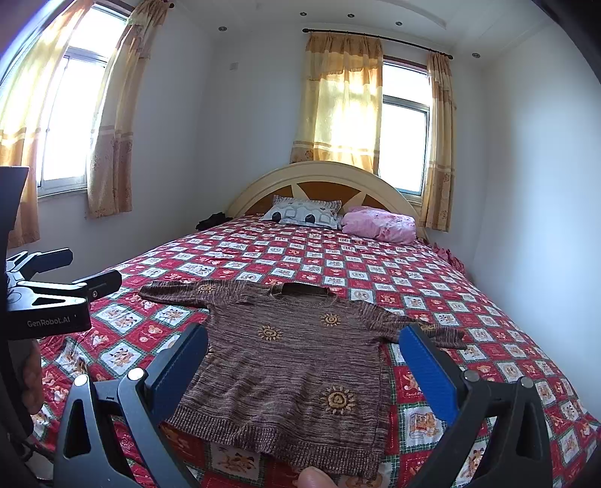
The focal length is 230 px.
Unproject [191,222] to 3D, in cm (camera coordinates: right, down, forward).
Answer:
(-121.2, -40.4, 230.3)

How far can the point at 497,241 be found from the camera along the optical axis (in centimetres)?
154.6

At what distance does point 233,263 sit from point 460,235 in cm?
212.9

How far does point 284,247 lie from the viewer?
1156 millimetres

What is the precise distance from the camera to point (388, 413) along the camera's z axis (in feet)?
0.947

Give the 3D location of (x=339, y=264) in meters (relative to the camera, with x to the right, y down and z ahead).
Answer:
(0.159, 0.023, 1.001)

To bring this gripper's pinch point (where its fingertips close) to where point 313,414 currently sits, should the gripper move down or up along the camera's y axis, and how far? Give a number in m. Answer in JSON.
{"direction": "down", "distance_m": 0.197}

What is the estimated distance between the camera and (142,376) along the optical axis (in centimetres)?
6.2

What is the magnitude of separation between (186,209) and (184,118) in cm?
97.5

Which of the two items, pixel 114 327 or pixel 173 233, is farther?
pixel 173 233

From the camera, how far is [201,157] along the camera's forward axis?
2.115m

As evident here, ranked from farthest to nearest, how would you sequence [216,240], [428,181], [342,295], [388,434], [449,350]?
[428,181], [216,240], [342,295], [449,350], [388,434]

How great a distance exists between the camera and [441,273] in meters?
1.010

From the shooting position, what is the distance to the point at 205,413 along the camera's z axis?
264 millimetres

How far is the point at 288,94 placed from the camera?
1820mm

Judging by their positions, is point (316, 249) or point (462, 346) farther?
point (316, 249)

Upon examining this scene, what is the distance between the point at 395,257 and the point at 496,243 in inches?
51.82

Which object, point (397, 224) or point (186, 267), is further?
point (397, 224)

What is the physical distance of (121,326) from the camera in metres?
0.404

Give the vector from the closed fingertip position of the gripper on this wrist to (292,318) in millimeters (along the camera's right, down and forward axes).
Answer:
(-25, 111, 425)

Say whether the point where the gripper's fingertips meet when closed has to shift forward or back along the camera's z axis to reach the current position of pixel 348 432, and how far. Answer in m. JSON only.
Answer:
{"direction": "forward", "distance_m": 0.129}

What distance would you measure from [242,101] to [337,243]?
1.802m

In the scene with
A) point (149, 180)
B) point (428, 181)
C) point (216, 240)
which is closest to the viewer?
point (216, 240)

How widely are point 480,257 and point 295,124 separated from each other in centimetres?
223.4

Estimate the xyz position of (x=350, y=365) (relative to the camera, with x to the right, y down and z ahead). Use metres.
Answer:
(0.090, 0.201, 0.394)

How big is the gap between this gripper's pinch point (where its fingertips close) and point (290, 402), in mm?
250

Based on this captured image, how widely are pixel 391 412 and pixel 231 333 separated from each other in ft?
1.179
